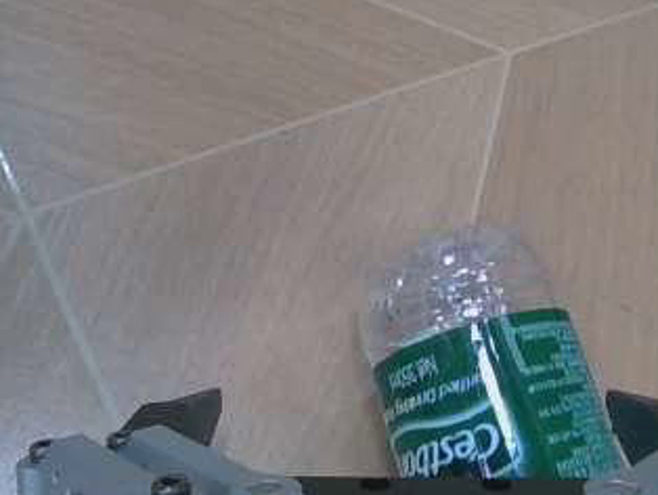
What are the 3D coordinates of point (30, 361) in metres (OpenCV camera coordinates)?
(-0.083, 0.032, 0.235)

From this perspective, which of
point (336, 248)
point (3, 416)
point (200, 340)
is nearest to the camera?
point (3, 416)

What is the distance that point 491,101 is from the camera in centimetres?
31.3

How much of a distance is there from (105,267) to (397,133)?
0.113 meters

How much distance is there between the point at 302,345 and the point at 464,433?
0.221 ft

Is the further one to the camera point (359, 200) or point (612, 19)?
point (612, 19)

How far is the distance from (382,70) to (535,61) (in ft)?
0.222

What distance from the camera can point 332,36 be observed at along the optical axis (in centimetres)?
31.1

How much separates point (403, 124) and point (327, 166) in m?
0.036

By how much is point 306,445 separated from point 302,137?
4.21 inches

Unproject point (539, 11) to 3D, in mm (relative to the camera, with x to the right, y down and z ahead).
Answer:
(90, -101, 342)

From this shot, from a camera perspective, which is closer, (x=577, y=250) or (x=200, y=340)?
(x=200, y=340)

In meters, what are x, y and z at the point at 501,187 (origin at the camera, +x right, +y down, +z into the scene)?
(0.064, -0.022, 0.296)

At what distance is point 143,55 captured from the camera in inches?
11.33

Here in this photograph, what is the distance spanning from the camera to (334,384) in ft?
0.823

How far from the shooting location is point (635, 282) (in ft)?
0.957

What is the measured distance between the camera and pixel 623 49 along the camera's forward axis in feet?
1.125

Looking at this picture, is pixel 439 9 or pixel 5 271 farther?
pixel 439 9

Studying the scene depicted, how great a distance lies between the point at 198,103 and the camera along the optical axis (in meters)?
0.284

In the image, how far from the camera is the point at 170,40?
0.293 m

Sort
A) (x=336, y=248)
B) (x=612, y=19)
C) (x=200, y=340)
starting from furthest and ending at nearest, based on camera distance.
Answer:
1. (x=612, y=19)
2. (x=336, y=248)
3. (x=200, y=340)

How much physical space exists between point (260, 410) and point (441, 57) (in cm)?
15.7

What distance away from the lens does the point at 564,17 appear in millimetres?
344
